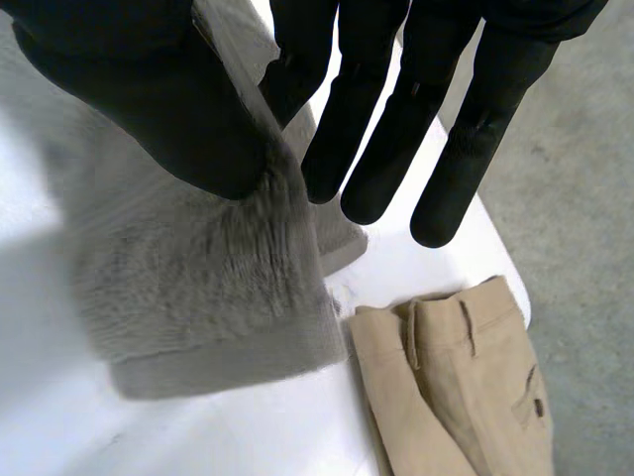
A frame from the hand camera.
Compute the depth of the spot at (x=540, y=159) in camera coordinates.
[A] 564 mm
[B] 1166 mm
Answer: A
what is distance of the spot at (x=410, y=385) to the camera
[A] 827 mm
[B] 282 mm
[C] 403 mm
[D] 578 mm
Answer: B
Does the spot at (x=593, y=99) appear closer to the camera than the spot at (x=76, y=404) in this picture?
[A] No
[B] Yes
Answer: A
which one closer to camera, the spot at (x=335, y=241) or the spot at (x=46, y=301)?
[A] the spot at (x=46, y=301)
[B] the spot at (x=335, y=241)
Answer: A
